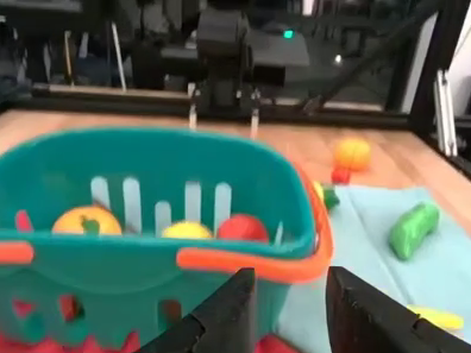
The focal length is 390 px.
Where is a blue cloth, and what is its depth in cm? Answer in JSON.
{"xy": [451, 279], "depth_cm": 34.4}
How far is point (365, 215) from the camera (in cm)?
43.0
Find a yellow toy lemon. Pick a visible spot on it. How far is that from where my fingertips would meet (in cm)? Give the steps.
Where the fingertips would meet: pixel (293, 285), depth ≈ 11.0 cm
Yellow toy lemon: pixel (86, 220), depth ≈ 29.1 cm
Forward = object depth - fingertip depth = 29.1 - 11.0 = 18.1 cm
Right of the fingertips ≈ -14.0 cm
Down from the fingertips ≈ -1.7 cm
Straight-line distance = sqrt(forward^2 + right^2 + down^2) = sqrt(18.1^2 + (-14.0)^2 + (-1.7)^2) = 22.9 cm
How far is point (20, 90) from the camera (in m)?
0.694
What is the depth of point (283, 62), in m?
0.970
